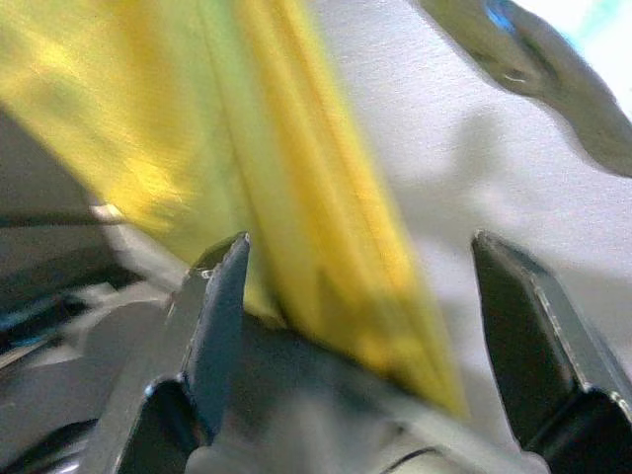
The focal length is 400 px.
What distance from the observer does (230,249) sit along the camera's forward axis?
0.319 ft

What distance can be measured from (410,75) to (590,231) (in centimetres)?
28.8

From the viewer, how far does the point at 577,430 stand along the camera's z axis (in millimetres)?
68

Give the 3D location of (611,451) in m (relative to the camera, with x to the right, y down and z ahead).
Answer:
(0.051, 0.037, 0.068)

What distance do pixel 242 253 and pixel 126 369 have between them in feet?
0.134

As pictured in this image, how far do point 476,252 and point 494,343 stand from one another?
0.95 inches

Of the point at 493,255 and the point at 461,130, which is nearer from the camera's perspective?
the point at 493,255

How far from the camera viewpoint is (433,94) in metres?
0.506

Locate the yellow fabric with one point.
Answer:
[296, 177]

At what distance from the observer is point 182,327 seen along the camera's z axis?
74mm

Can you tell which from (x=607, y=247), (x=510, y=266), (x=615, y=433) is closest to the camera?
(x=615, y=433)

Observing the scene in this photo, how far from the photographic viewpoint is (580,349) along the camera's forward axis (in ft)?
0.227

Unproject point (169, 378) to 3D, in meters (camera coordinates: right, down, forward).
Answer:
(-0.024, 0.023, 0.066)

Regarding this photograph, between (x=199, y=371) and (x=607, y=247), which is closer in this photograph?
(x=199, y=371)

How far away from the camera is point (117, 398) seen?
0.067m

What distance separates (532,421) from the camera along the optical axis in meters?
0.076

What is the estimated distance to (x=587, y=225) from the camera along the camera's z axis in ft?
1.519

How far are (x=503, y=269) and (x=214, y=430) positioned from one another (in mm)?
70
